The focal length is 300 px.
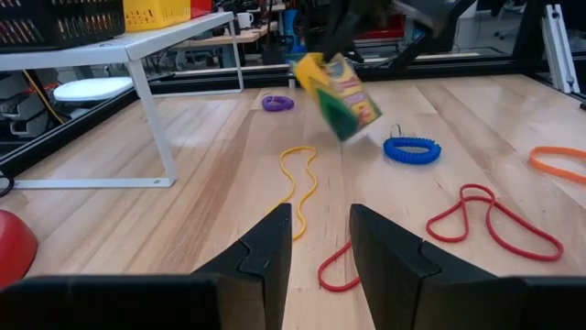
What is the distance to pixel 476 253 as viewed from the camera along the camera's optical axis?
0.20m

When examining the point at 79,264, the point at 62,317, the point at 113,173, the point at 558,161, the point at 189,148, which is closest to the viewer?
the point at 62,317

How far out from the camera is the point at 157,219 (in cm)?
26.2

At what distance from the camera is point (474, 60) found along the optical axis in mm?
548

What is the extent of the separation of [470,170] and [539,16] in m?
0.39

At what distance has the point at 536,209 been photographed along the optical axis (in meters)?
0.23

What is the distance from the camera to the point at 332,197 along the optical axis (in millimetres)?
268

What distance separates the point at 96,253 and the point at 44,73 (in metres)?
2.83

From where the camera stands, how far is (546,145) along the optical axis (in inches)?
12.40

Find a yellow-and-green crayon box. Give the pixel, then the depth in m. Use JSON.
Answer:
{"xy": [337, 92], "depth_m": 0.316}

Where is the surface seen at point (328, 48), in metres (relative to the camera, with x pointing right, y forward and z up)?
(0.036, 0.326, 0.131)

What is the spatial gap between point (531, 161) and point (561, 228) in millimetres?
96

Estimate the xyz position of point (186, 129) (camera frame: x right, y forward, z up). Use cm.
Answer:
(-16.0, 43.3, 5.5)

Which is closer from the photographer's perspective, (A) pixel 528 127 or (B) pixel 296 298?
(B) pixel 296 298

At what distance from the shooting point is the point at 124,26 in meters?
0.30

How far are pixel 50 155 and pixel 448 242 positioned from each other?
1.578 feet

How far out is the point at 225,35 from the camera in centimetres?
176.9

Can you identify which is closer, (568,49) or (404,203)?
(404,203)
